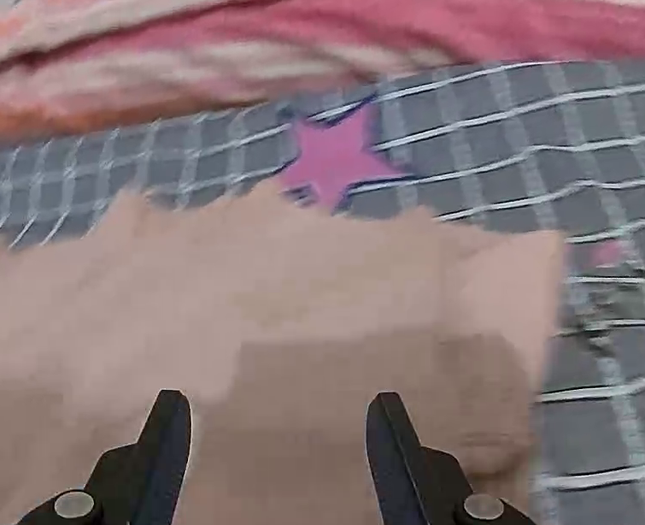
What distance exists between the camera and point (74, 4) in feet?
1.49

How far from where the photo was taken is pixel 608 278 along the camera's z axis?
24.6cm

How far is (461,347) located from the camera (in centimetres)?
20.4

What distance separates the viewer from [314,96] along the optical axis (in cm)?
41.3

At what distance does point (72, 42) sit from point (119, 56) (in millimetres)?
69

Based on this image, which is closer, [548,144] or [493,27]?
[548,144]

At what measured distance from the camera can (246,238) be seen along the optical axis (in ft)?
1.03

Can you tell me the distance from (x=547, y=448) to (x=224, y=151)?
33.9cm

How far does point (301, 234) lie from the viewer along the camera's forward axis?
30.6 cm

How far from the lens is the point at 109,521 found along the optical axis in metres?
0.07

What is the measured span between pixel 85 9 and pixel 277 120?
0.800ft

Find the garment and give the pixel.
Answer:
(201,307)

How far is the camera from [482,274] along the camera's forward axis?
236 mm

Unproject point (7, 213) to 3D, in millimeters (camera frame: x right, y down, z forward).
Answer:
(-315, -51, 459)

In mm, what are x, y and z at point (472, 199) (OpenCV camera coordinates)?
(95, -40, 325)

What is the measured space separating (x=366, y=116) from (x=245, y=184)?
10.6cm

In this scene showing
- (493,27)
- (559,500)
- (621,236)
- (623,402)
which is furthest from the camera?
(493,27)

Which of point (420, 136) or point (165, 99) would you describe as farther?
point (165, 99)
